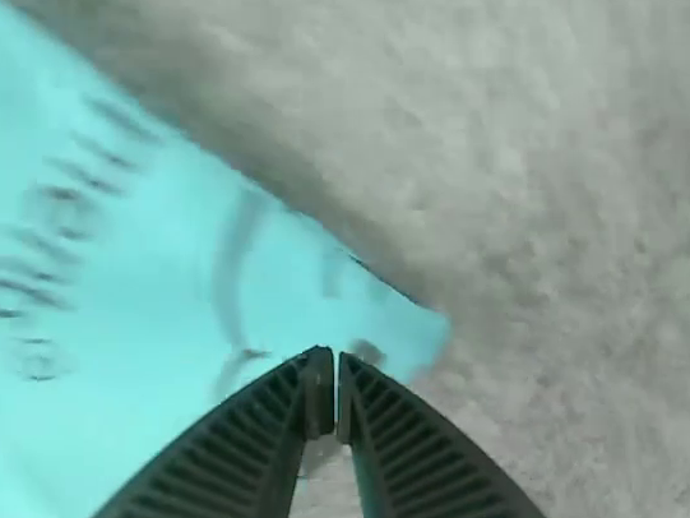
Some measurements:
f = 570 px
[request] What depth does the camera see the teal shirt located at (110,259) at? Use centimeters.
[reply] 16.1 centimeters.
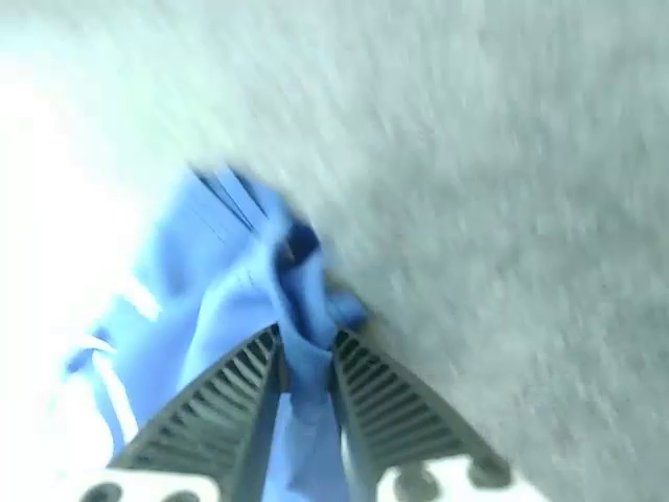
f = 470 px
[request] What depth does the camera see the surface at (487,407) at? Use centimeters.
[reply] 25.1 centimeters.
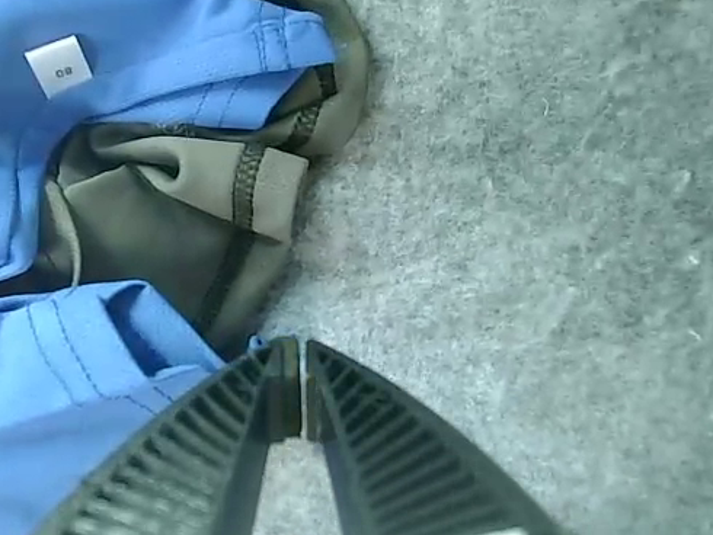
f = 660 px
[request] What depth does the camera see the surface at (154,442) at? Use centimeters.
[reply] 9.9 centimeters.
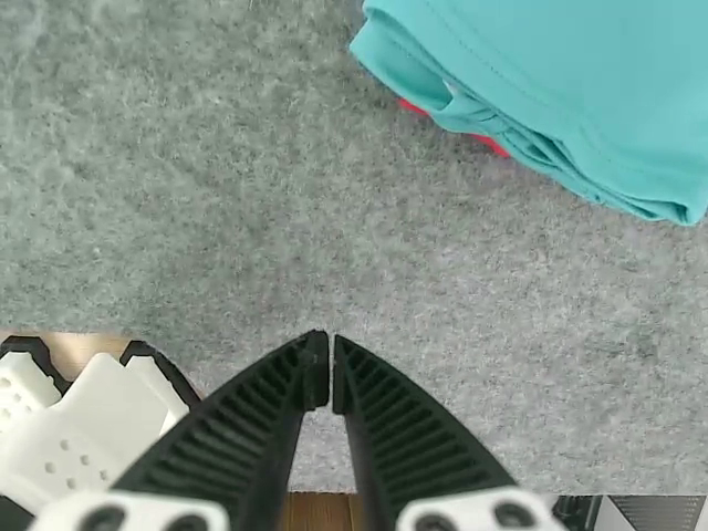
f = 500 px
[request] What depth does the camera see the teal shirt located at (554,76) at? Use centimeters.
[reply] 17.8 centimeters.
